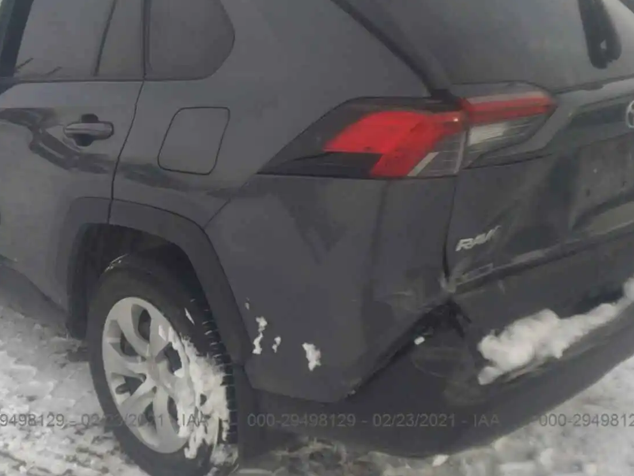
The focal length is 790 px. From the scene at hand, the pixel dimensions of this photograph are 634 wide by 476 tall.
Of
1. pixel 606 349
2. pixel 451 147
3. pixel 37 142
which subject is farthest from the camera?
pixel 37 142

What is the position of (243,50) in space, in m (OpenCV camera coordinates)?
(-0.21, -0.55, 2.28)

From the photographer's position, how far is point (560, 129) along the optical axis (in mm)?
2230

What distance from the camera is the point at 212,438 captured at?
251 centimetres

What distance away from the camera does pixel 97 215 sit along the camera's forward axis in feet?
8.86

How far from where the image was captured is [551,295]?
2324 mm

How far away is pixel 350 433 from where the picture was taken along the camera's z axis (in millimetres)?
2268

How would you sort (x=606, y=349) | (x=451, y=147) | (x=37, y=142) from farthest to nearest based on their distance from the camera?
1. (x=37, y=142)
2. (x=606, y=349)
3. (x=451, y=147)

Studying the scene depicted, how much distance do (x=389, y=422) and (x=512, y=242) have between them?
588 mm

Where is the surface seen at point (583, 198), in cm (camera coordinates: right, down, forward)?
(77, -12, 239)

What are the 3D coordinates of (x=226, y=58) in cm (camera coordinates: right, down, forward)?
(-27, -53, 232)

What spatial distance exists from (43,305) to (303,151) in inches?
64.1

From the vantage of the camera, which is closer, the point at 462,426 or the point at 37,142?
the point at 462,426

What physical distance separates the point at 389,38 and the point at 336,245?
55 cm

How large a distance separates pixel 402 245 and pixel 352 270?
0.48ft

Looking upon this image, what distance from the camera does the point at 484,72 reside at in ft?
6.99

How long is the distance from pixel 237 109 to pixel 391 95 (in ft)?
1.53

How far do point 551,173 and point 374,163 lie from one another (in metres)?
0.55

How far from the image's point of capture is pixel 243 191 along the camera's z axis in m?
2.21

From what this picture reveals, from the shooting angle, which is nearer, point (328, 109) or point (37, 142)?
point (328, 109)

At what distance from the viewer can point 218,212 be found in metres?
2.28

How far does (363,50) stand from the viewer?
2.08m

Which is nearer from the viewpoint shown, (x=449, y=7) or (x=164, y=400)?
(x=449, y=7)
